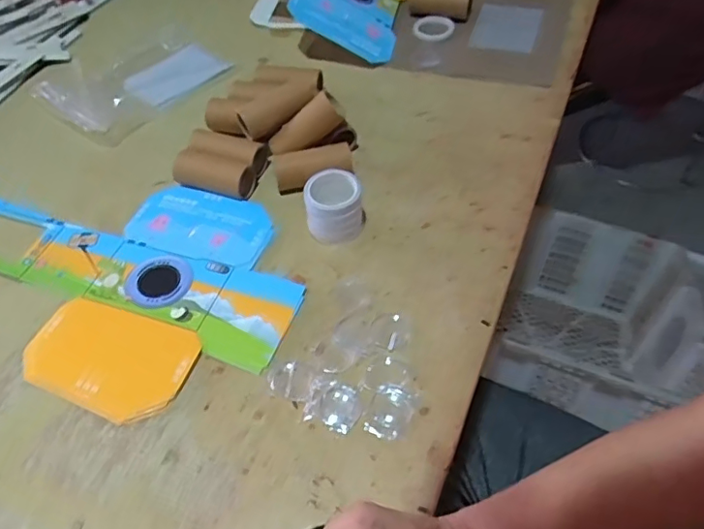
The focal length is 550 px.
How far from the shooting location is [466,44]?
0.687 m

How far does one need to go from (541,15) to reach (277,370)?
0.573 metres

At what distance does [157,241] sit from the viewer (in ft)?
1.581

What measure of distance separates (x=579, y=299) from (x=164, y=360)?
909 millimetres

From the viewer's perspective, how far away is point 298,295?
1.459 feet

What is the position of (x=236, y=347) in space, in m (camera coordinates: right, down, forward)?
(-0.089, 0.065, 0.418)

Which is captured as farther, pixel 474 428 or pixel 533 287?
pixel 533 287

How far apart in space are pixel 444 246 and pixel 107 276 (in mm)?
291

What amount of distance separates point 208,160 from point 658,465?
0.427 m

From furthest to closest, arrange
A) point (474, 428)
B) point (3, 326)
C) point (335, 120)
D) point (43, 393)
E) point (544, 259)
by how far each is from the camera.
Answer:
point (544, 259) > point (474, 428) > point (335, 120) > point (3, 326) > point (43, 393)

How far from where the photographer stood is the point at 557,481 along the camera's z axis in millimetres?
322

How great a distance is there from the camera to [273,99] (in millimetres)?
568

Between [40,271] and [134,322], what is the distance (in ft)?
0.374

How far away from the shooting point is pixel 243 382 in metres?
0.403

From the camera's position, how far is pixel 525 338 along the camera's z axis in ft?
3.203

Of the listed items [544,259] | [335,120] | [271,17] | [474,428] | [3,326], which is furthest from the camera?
[544,259]

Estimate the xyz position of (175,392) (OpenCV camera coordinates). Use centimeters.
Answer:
(-13.1, 9.6, 39.5)

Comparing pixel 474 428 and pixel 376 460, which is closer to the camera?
pixel 376 460

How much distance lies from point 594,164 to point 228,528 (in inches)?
65.57

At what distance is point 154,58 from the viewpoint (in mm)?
668

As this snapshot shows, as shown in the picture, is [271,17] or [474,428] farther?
[271,17]

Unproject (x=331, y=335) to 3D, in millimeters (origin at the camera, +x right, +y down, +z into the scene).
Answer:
(-16, 55, 419)

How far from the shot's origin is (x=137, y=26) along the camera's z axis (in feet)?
2.396
